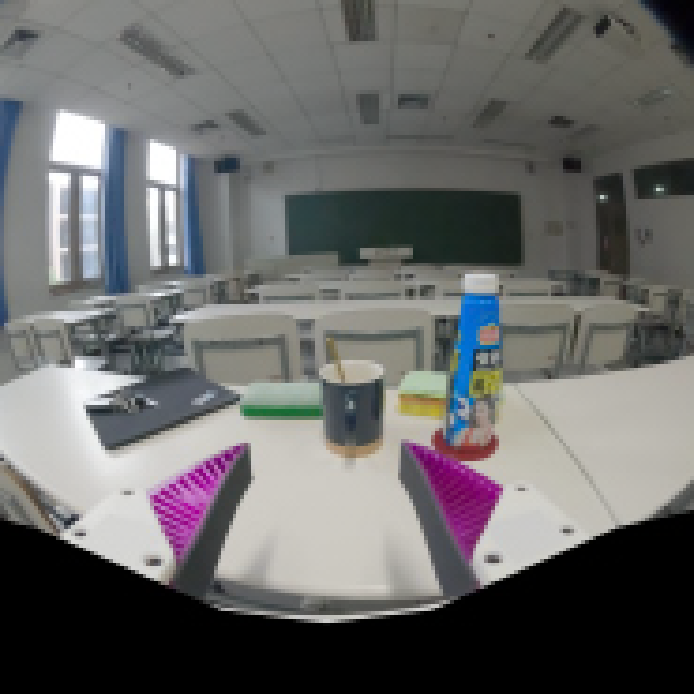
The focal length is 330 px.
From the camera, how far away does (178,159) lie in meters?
4.55

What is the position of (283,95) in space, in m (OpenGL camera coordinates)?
(-0.755, 3.140, -3.167)

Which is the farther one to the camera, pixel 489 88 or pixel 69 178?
pixel 489 88

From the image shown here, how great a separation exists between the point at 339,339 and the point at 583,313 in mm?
1071

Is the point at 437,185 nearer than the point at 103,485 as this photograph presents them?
No

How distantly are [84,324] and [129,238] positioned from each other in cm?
283.3

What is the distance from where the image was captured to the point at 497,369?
1.125 ft

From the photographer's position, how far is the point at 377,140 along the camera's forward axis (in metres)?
5.24

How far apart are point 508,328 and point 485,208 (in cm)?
551.8

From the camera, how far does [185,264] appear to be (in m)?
5.22

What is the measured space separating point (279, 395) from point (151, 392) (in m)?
0.28

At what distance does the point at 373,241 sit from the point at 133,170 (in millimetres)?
4339

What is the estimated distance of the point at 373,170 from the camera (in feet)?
18.49

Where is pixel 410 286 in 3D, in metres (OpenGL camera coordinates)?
(0.462, 0.426, -2.307)

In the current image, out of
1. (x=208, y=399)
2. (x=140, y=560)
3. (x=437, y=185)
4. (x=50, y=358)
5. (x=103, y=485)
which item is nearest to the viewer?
(x=140, y=560)

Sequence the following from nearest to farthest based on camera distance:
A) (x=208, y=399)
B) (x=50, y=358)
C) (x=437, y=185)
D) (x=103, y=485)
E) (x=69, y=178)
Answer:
(x=103, y=485), (x=208, y=399), (x=50, y=358), (x=69, y=178), (x=437, y=185)

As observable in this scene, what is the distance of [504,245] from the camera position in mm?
5776

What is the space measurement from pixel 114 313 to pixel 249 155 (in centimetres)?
477.9

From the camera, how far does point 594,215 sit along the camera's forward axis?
498.2 cm

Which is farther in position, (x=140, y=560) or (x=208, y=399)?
(x=208, y=399)

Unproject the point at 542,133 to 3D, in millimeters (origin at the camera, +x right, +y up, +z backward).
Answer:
(3540, 3643, -4027)

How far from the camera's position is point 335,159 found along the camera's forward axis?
220.82 inches

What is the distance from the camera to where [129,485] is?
0.29 meters
